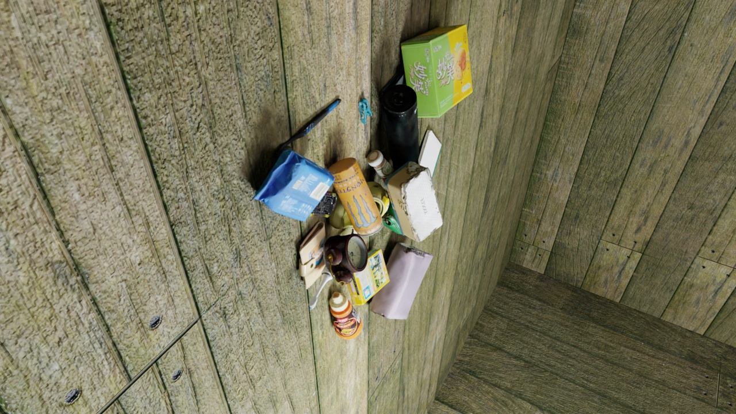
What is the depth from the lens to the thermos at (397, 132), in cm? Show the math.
Edges: (396, 84), (405, 164)
Actual size parallel to the image plane ≈ 16.7 cm
Apparent size = √((405 - 396)² + (164 - 84)²) = 81 px
Focal length ≈ 530 px
Depth = focal length · actual size / apparent size = 530 · 16.7 / 81 = 109.3 cm
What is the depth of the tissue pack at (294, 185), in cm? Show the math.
Edges: (311, 160), (278, 213)
Actual size parallel to the image plane ≈ 9.7 cm
Apparent size = √((311 - 278)² + (213 - 160)²) = 62 px
Depth = focal length · actual size / apparent size = 530 · 9.7 / 62 = 82.9 cm
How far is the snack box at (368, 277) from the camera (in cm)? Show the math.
Edges: (383, 258), (352, 303)
Actual size parallel to the image plane ≈ 13.1 cm
Apparent size = √((383 - 352)² + (303 - 258)²) = 55 px
Depth = focal length · actual size / apparent size = 530 · 13.1 / 55 = 126.2 cm
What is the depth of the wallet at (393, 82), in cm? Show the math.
Edges: (403, 70), (380, 103)
Actual size parallel to the image plane ≈ 8.5 cm
Apparent size = √((403 - 380)² + (103 - 70)²) = 40 px
Depth = focal length · actual size / apparent size = 530 · 8.5 / 40 = 112.6 cm
